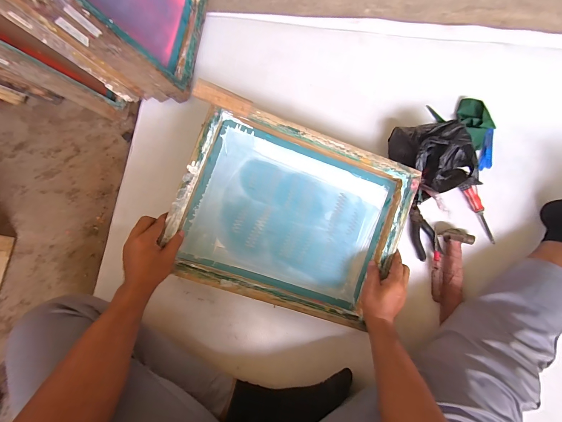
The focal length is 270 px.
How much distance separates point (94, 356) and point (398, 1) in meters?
1.170

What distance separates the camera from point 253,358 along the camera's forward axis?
0.566 metres

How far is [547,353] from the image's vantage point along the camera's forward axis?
460mm

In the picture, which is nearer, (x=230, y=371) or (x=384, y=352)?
(x=384, y=352)

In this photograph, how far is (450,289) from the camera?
0.584 metres

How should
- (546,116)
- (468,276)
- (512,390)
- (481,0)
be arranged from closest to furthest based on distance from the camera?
(512,390) < (468,276) < (546,116) < (481,0)

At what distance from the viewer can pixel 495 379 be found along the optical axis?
0.427 metres

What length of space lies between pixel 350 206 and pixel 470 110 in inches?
17.28

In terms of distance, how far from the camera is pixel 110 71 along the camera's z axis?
617 millimetres

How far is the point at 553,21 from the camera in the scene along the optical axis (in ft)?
2.699

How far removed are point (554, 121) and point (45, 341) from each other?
117.3 centimetres

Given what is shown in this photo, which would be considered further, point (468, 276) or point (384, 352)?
point (468, 276)

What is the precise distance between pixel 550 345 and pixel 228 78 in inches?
35.12

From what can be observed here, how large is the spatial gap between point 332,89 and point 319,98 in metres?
0.048

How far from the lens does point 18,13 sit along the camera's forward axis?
49.2 centimetres

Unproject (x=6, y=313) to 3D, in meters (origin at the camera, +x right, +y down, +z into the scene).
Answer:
(-0.606, 0.227, 0.589)

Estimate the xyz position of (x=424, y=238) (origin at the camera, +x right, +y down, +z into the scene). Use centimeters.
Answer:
(33.7, 6.4, 62.6)

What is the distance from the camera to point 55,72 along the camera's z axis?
56.2cm

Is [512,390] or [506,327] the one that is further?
[506,327]

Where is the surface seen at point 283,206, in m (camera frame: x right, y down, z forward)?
(0.005, -0.009, 0.567)

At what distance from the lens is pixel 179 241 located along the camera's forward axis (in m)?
0.508

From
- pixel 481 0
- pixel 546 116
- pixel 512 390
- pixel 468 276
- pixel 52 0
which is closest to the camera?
pixel 512 390

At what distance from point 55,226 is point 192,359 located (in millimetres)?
471
